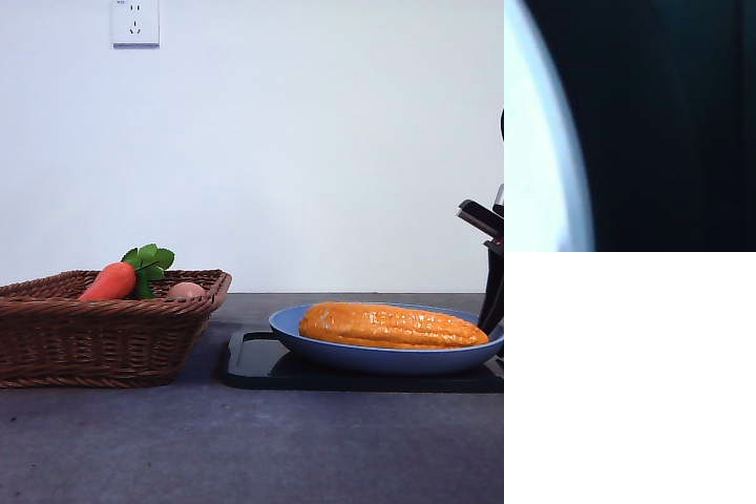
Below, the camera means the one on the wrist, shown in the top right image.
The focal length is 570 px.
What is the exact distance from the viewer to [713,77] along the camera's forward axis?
11.6cm

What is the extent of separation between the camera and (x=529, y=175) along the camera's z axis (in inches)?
5.05

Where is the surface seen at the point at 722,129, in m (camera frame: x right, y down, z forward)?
(0.018, 0.001, 0.116)

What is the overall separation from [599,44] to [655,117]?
0.068 feet

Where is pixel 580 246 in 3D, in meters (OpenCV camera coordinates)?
(-0.011, 0.026, 0.119)

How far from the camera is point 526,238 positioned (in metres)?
0.13

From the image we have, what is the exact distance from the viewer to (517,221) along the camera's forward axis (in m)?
0.13

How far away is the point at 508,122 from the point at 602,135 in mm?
23

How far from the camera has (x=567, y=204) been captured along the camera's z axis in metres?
0.12

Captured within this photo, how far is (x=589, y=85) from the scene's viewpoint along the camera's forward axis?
0.421 feet

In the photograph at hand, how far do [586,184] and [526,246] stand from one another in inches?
0.82

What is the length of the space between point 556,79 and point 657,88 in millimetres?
23

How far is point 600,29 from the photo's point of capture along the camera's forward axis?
126 mm

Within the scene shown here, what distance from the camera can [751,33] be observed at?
0.368 feet

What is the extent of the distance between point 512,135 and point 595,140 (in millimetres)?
20

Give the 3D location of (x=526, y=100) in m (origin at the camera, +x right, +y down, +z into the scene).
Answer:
(-0.023, -0.006, 0.126)

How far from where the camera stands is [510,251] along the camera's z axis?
0.439 feet
